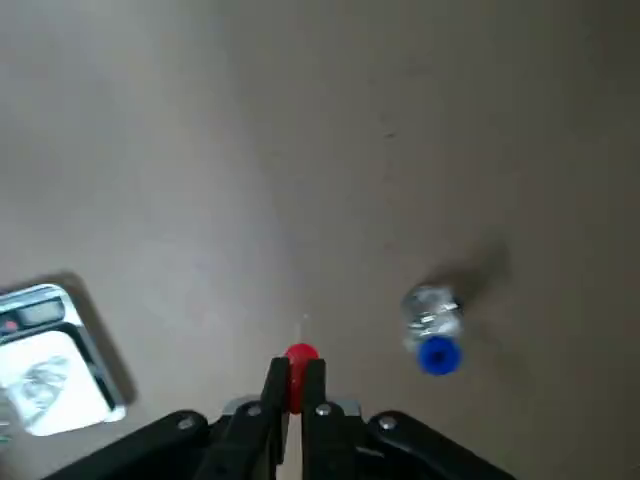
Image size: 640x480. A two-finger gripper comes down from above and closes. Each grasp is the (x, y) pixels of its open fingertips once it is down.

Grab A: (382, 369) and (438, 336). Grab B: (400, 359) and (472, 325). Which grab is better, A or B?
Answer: B

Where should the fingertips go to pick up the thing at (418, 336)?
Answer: [[394, 335], [474, 337]]

